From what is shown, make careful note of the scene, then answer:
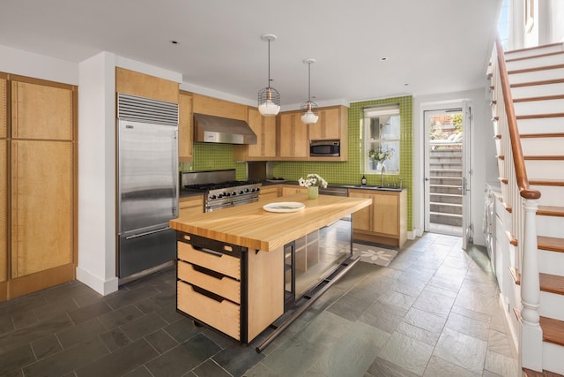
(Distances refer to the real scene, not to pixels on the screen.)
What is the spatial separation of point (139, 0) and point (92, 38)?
952mm

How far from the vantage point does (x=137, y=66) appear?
130 inches

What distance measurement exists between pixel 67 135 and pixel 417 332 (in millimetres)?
4082

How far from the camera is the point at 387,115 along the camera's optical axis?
214 inches

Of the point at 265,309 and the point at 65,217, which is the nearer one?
the point at 265,309

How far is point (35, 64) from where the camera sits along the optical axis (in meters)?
3.07

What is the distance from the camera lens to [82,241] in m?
3.39

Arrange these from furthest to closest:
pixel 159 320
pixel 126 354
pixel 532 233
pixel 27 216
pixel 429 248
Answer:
pixel 429 248 → pixel 27 216 → pixel 159 320 → pixel 126 354 → pixel 532 233

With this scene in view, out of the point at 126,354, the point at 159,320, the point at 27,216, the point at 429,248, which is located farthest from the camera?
the point at 429,248

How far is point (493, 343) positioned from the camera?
2.17 meters

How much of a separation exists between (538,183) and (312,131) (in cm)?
389

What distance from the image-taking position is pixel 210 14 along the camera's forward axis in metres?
2.32

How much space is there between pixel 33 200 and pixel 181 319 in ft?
6.97

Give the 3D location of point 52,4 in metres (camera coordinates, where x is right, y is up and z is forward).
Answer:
(-1.72, 1.37, 2.15)

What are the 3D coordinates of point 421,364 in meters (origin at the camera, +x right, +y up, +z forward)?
(0.95, -1.19, 1.95)

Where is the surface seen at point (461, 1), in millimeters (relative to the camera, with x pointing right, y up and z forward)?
(1347, 1404, 2162)

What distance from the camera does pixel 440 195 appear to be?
5645mm

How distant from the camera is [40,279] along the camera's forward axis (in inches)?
124

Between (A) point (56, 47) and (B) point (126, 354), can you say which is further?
(A) point (56, 47)

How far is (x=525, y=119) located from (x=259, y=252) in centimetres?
272

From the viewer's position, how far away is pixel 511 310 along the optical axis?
2.12m

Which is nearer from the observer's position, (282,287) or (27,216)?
(282,287)

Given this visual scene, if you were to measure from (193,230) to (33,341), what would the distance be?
1533 mm
